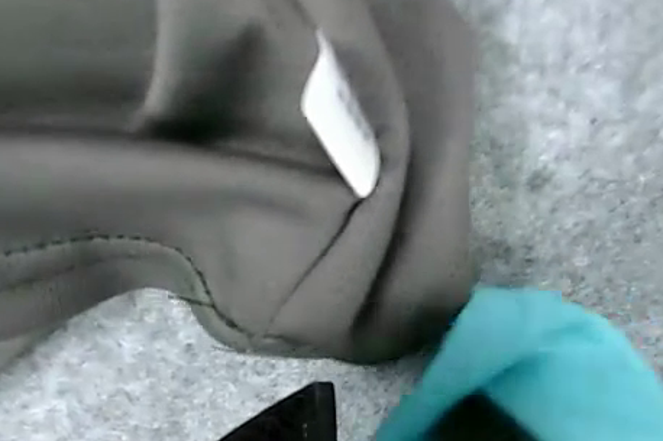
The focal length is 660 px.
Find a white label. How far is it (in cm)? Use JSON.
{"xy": [340, 113], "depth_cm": 7.6}
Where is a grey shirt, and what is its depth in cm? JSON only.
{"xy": [131, 145], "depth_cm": 8.2}
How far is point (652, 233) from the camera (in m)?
0.12
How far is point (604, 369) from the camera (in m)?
0.12
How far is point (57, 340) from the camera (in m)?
0.13
